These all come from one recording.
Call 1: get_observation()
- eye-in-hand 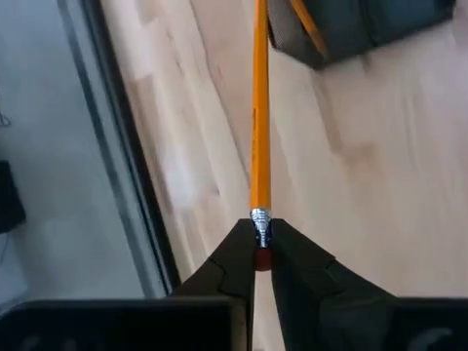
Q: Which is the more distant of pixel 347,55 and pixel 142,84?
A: pixel 142,84
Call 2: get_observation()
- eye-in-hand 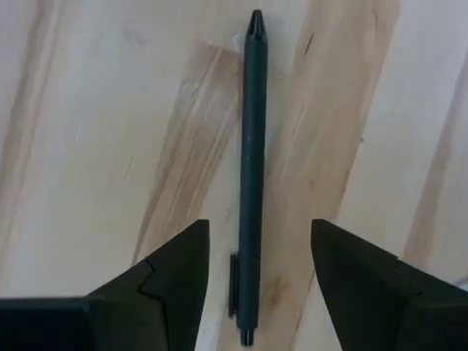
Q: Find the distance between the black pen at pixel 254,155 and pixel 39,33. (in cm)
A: 9.4
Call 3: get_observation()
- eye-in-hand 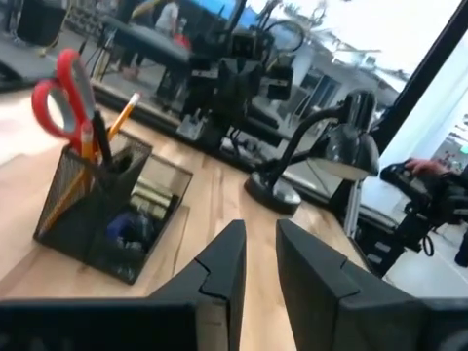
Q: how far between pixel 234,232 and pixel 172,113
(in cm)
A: 55.0
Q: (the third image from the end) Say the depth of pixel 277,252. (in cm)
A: 8.3
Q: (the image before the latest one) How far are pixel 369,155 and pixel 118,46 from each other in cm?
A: 12.1
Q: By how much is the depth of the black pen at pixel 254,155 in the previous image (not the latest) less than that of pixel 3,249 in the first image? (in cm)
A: 235.7
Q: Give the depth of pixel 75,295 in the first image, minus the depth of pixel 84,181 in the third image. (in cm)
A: 184.4
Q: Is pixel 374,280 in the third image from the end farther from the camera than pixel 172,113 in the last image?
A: no
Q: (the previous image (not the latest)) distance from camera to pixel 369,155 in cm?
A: 15.3
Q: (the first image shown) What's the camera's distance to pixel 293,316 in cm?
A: 7.1
